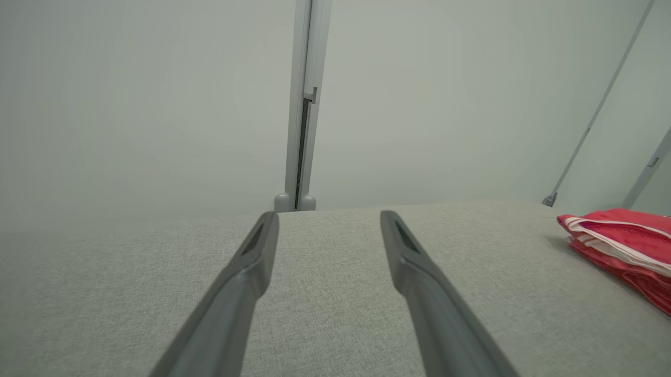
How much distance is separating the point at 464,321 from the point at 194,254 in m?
0.258

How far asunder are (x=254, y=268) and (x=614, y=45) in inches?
50.84

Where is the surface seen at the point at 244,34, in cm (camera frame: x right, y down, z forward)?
(-17.9, -32.0, 48.3)

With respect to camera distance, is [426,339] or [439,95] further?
[439,95]

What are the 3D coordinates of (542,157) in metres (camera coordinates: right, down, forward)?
(0.755, -0.157, 0.919)

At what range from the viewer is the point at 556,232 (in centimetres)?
42.4

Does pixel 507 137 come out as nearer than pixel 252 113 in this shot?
No

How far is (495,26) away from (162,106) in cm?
79.6

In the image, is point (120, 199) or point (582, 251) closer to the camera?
point (582, 251)

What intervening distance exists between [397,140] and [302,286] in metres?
0.553

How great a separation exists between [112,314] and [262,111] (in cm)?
47.2

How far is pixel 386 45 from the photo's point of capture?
564 millimetres

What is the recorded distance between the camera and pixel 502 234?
0.382 metres

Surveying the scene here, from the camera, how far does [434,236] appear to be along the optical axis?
13.43 inches

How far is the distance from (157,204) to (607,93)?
1460 millimetres

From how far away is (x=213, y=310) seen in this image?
0.066 m

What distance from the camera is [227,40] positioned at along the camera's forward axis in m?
0.478

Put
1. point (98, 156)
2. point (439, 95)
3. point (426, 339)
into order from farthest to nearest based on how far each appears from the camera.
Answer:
point (439, 95) → point (98, 156) → point (426, 339)

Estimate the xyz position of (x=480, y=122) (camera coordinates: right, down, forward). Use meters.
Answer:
(0.425, -0.231, 0.751)

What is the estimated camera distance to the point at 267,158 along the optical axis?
2.008ft

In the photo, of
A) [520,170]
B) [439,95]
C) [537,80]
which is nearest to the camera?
[439,95]

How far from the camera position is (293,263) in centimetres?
25.5

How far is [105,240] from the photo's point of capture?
0.258 meters
